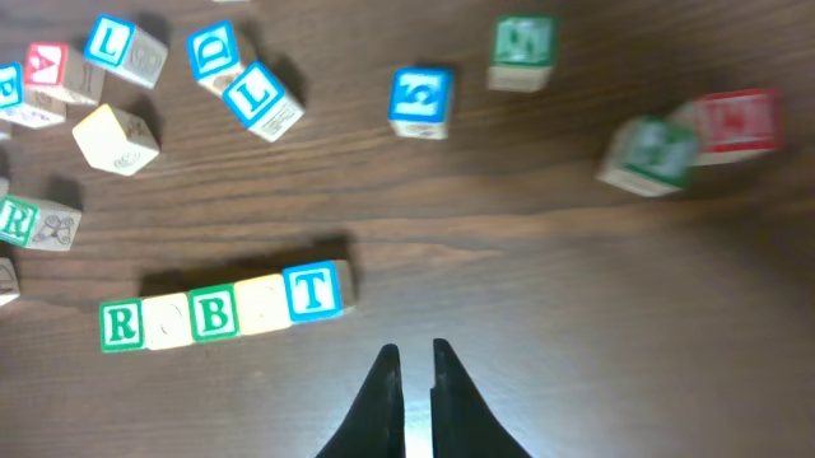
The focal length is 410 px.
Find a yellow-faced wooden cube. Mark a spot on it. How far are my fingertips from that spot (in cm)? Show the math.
Where the fingertips would meet: at (402, 378), depth ≈ 9.5 cm
Yellow-faced wooden cube: at (259, 291), depth ≈ 23.2 cm
Forward = object depth − fingertip depth = 23.2 − 9.5 = 13.7 cm
Right of the fingertips ≈ -8.1 cm
Down from the fingertips ≈ 0.2 cm
Distance = √(forward² + right² + down²) = √(13.7² + (-8.1)² + 0.2²) = 15.9 cm
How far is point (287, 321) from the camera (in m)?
0.228
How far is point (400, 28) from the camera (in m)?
0.263
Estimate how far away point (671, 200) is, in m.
0.229
